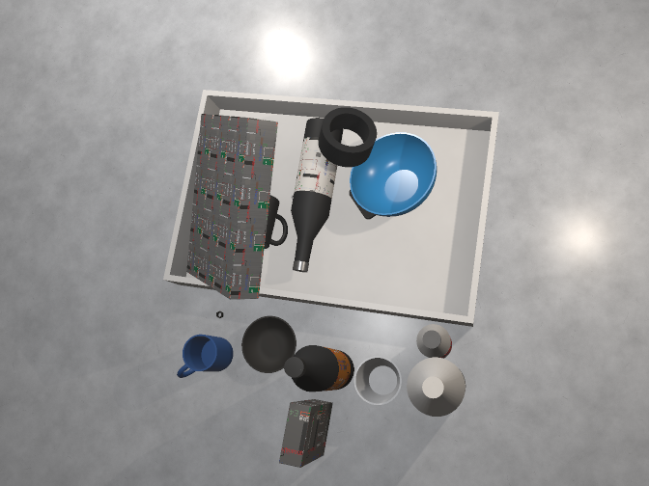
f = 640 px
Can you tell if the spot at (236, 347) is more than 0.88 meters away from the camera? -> yep
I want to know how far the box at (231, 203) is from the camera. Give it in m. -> ~1.11 meters
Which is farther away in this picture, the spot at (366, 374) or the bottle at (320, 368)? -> the spot at (366, 374)
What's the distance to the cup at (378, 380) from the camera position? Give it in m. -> ~1.21 meters
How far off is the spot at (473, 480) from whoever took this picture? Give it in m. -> ~1.14 meters
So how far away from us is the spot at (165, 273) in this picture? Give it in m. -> ~1.27 meters
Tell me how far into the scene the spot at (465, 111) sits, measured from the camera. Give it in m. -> ~1.21 meters
